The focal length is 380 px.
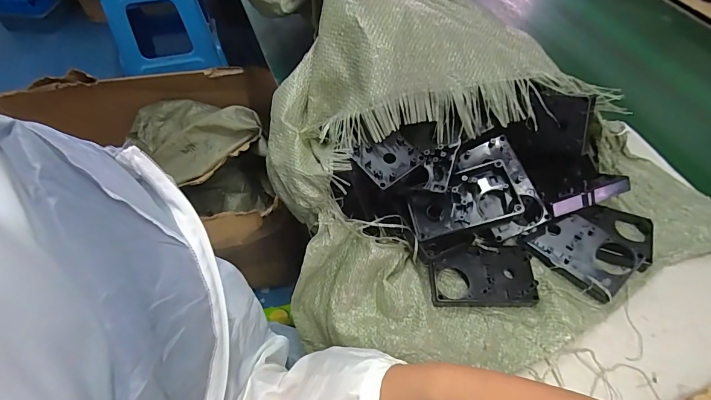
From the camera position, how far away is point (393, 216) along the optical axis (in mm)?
380

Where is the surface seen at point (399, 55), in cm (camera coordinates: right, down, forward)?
(4.3, -13.9, 36.3)

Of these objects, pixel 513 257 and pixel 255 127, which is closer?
pixel 513 257

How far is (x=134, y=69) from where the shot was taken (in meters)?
1.613

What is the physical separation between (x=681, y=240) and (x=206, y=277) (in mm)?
482

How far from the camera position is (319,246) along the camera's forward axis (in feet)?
1.188

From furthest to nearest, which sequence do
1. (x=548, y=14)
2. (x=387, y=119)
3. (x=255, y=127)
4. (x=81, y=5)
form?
(x=81, y=5) → (x=255, y=127) → (x=548, y=14) → (x=387, y=119)

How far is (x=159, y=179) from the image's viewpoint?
0.922 feet

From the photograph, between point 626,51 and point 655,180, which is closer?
point 655,180

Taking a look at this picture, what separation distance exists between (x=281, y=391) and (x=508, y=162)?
312mm

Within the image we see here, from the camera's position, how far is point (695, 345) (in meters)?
0.355

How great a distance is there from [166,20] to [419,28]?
183.9cm

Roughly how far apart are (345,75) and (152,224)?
23.2 cm

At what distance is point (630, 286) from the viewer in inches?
15.16

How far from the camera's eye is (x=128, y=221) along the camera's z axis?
0.238 metres

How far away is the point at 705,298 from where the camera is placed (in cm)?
38.3

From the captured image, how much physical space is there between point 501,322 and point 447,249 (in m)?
0.087

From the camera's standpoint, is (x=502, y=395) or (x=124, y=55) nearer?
(x=502, y=395)

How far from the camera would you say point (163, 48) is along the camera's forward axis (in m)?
1.934

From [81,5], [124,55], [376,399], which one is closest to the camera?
[376,399]

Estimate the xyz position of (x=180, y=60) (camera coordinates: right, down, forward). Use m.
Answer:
(-0.744, -0.593, 1.606)

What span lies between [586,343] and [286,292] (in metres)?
0.892

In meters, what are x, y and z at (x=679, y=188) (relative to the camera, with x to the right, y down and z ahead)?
(0.376, -0.013, 0.439)
